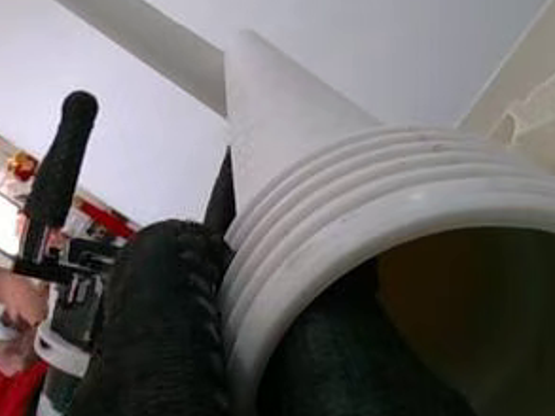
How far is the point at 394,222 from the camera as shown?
0.07m

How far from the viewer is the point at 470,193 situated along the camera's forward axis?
0.07 m

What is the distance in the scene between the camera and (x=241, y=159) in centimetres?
13.4

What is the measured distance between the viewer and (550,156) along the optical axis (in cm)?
41.6

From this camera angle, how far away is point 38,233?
341 mm

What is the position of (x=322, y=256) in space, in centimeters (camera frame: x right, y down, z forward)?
(0.4, 0.4, 6.9)

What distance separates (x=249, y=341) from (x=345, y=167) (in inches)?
0.90

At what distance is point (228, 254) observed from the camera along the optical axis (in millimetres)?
85

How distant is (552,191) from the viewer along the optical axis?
7.1 cm

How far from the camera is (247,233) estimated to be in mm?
84

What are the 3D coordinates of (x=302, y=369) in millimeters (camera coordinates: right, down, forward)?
(2, 13, 64)

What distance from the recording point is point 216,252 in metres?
0.08

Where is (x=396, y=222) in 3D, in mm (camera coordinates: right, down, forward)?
(10, 1, 70)
